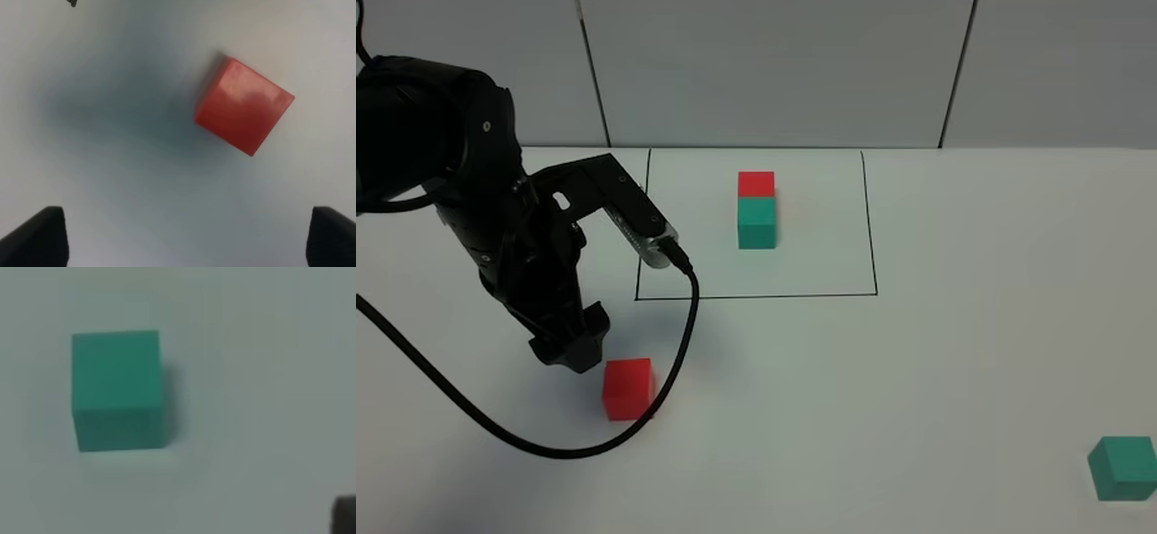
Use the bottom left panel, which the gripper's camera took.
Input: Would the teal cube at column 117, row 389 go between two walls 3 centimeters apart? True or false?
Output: false
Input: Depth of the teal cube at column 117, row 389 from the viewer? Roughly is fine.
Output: about 34 centimeters
